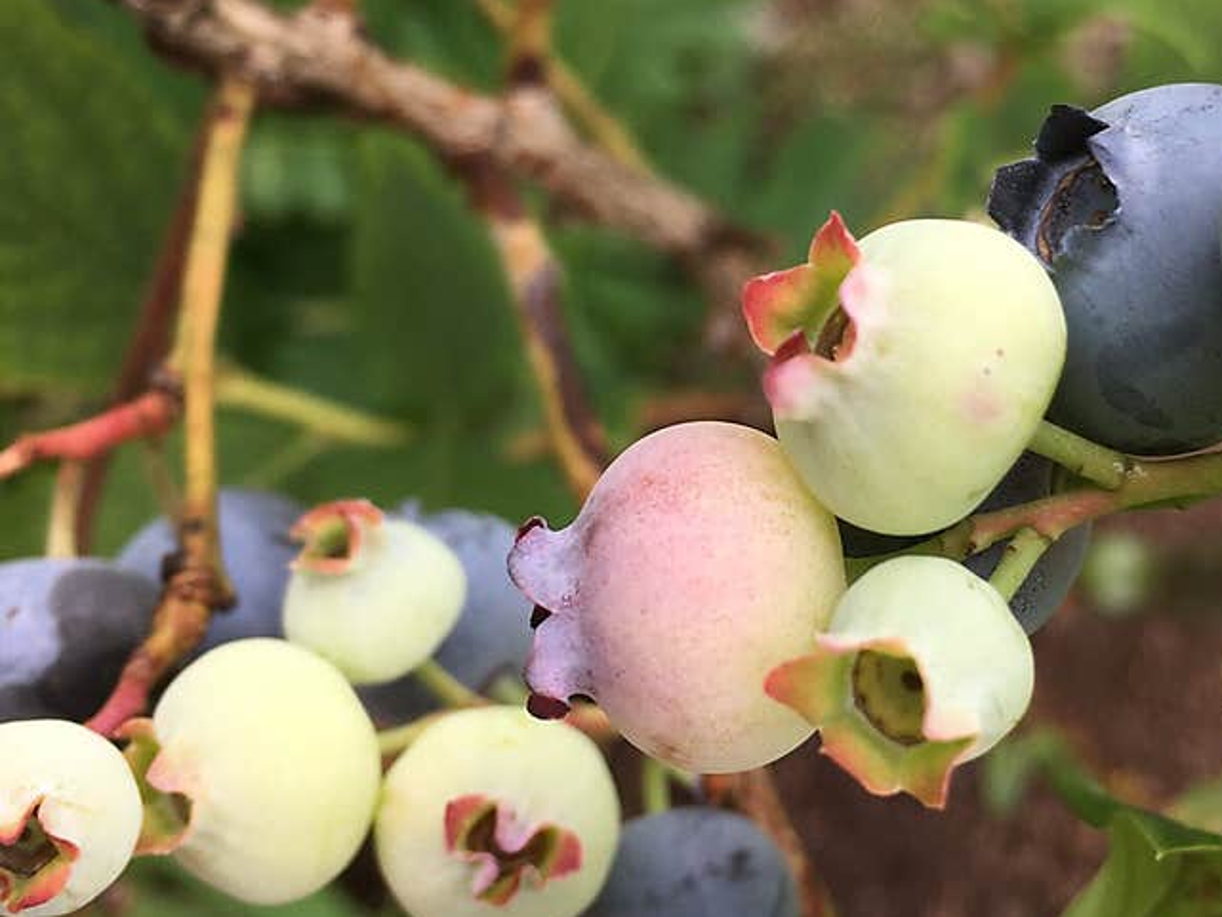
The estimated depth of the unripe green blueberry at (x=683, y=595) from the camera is 9.2 cm.
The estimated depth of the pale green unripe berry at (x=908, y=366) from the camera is 9.0 cm.
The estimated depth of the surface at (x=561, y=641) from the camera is 9.5 cm.
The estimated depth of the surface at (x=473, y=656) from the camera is 13.2 cm.
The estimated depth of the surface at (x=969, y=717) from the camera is 8.8 cm.
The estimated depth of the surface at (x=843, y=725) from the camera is 8.9 cm.
